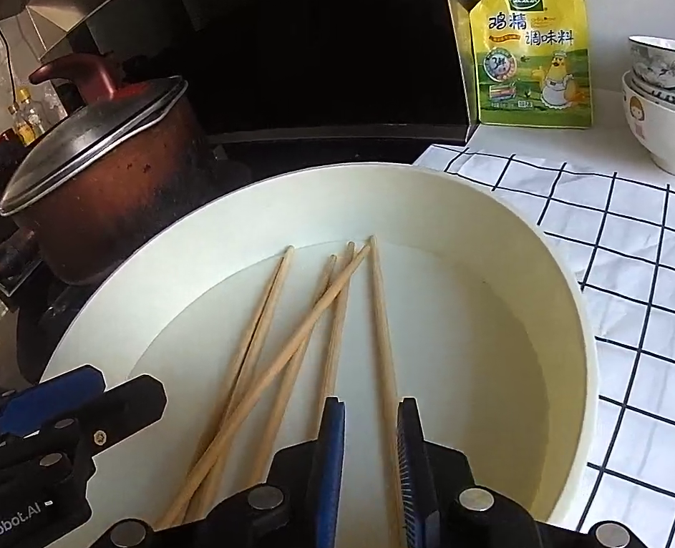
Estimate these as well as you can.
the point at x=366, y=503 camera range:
17.4 cm
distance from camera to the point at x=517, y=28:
37.5 cm
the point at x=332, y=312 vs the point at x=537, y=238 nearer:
the point at x=537, y=238
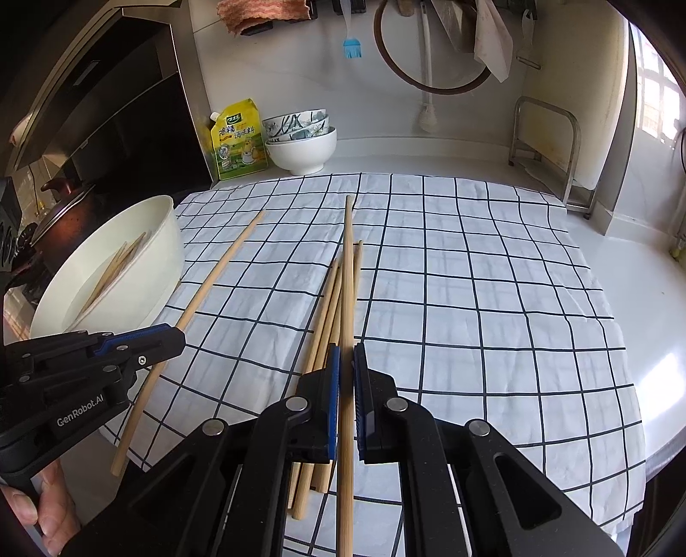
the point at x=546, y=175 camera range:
35.6 cm
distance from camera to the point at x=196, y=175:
48.9 cm
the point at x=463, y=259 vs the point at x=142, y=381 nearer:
the point at x=142, y=381
